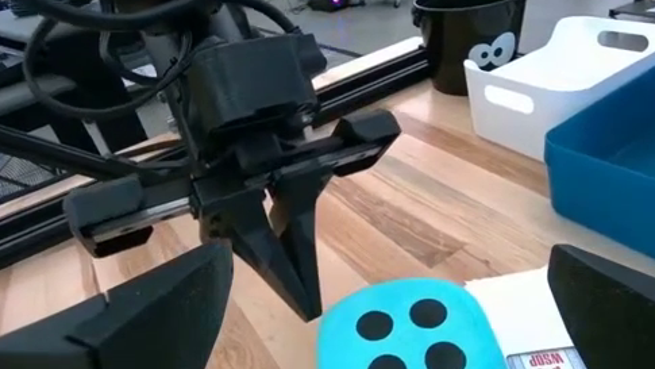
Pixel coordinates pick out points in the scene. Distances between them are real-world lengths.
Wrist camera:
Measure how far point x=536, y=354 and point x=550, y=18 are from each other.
I'd say 375.0 centimeters.
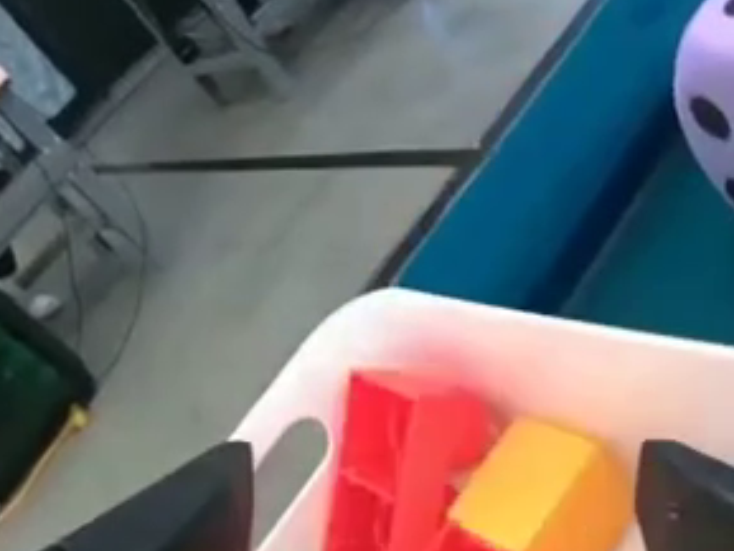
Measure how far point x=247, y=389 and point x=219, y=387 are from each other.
I'd say 12.6 centimeters.
